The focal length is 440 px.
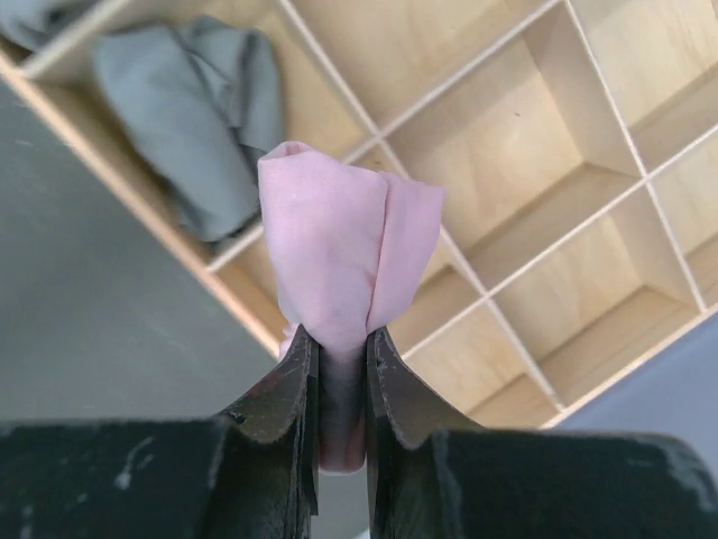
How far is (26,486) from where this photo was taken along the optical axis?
0.100 feet

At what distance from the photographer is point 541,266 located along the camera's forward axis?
1.002 ft

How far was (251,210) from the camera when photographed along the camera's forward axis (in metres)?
0.23

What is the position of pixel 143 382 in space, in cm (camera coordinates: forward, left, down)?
(28.8, 14.3, 7.2)

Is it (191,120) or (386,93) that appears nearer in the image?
(191,120)

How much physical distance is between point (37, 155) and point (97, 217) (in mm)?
42

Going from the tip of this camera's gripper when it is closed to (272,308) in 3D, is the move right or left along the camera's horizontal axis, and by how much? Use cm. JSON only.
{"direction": "left", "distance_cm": 5.0}

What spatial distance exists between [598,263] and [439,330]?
0.14m

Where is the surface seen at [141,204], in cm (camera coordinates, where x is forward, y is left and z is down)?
(20.7, 10.3, -3.2)

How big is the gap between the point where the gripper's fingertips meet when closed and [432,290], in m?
0.15

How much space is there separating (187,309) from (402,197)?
0.20 metres

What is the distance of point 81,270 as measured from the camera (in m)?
0.26

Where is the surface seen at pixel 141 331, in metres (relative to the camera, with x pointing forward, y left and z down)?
(0.277, 0.137, 0.037)

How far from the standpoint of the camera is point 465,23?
0.24 metres

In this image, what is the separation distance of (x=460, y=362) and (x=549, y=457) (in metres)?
0.30

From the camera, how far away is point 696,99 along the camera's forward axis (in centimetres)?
26.4

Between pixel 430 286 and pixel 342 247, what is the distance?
178 millimetres

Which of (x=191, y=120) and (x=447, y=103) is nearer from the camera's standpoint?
(x=191, y=120)

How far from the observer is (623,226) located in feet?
0.97

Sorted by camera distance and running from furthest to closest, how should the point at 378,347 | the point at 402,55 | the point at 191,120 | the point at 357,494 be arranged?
the point at 357,494 → the point at 402,55 → the point at 191,120 → the point at 378,347

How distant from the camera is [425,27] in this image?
240 millimetres

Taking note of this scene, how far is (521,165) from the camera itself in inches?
10.92

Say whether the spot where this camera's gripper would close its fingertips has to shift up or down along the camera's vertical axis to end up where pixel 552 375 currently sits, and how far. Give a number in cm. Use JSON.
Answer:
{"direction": "down", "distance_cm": 5.3}

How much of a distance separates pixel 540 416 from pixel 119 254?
29.0cm

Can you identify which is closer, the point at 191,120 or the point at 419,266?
the point at 419,266

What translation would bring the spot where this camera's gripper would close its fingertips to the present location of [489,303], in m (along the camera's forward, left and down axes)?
(0.104, -0.079, -0.003)

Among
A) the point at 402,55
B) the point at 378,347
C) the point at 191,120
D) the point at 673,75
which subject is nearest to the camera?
the point at 378,347
